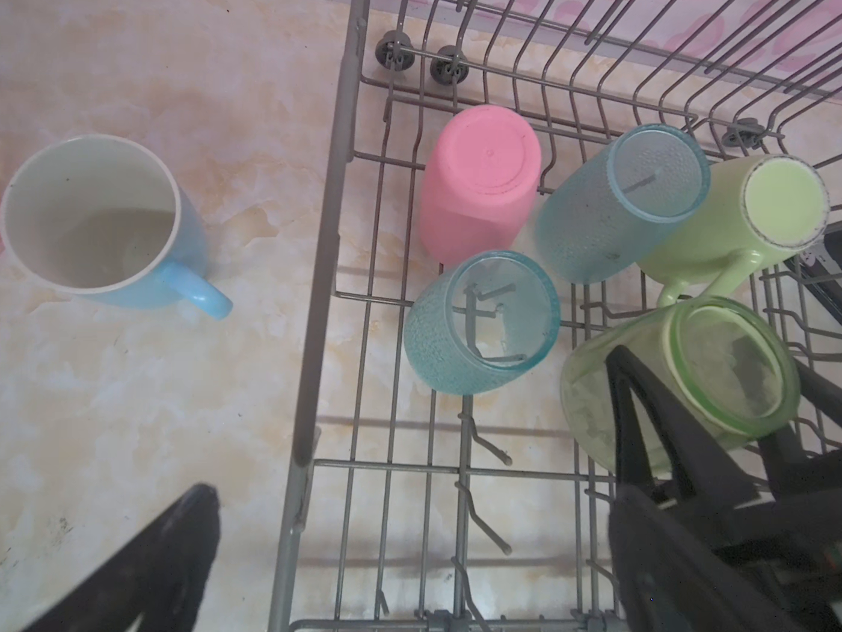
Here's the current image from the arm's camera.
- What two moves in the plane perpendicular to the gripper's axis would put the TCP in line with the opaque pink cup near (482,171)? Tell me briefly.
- Shift 4.3 cm to the right and 3.7 cm up.
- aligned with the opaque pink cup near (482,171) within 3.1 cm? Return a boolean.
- false
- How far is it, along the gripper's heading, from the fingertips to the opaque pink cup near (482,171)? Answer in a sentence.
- Counting only the direction the gripper points, the opaque pink cup near (482,171) is ahead of the jaw tips by 16.1 cm.
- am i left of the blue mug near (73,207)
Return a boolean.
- false
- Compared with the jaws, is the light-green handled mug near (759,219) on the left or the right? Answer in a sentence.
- With the gripper as reference, the light-green handled mug near (759,219) sits to the right.
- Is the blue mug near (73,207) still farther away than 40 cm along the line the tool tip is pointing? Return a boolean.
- false
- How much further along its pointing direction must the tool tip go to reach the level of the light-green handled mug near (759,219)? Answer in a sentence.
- Measured along the approach axis, the fingertips are short of the light-green handled mug near (759,219) by 17.4 cm.
